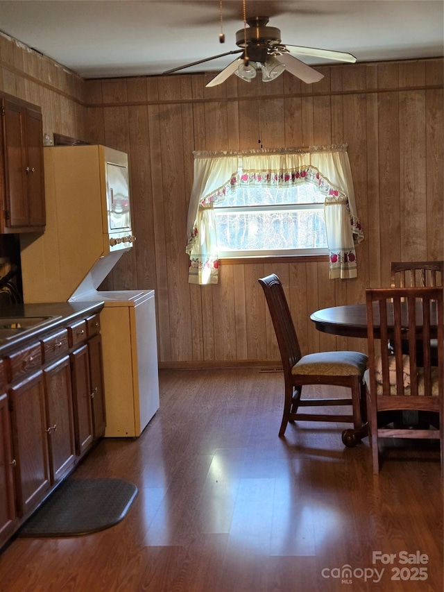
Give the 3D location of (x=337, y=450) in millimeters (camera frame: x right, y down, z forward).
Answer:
(653, 871, 3824)

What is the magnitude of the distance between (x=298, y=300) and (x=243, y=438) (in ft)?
6.68

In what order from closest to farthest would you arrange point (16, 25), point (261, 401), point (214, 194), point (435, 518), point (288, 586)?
point (288, 586) < point (435, 518) < point (16, 25) < point (261, 401) < point (214, 194)

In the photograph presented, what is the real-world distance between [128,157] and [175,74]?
0.82 m

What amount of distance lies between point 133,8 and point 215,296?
2661mm

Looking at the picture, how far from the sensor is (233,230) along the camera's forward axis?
595 cm

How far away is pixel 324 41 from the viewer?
491cm

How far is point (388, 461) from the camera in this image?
3611mm

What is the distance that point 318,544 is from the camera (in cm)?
274

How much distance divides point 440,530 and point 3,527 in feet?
5.86

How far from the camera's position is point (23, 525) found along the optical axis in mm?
3041

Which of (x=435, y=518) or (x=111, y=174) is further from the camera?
(x=111, y=174)

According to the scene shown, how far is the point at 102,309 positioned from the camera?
162 inches

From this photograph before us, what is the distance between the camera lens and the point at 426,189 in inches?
225

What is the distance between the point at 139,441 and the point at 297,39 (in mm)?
3006

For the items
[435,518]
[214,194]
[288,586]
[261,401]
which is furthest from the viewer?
[214,194]

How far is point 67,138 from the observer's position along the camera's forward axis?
5.13 meters

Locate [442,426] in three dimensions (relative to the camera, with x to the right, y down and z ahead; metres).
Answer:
(1.10, 0.65, 3.38)

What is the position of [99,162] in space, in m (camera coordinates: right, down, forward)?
(-0.75, -0.82, 4.17)

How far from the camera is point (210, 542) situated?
2803mm

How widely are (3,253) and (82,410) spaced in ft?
4.10

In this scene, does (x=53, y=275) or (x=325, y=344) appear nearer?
(x=53, y=275)

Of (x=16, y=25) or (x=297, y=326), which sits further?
(x=297, y=326)
